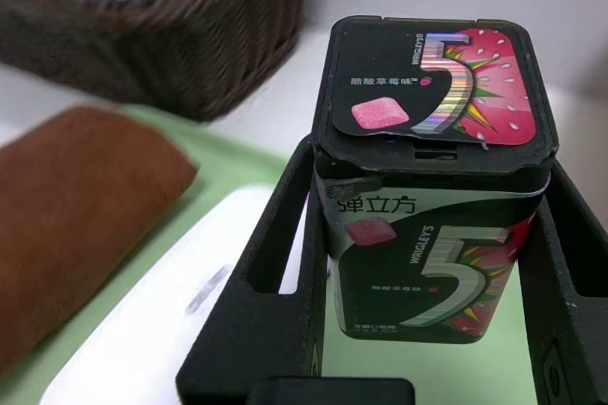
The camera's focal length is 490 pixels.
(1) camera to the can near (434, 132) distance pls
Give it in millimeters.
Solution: 89 millimeters.
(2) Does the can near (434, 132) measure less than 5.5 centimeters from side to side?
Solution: Yes.
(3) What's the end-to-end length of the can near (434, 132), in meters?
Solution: 0.085 meters.
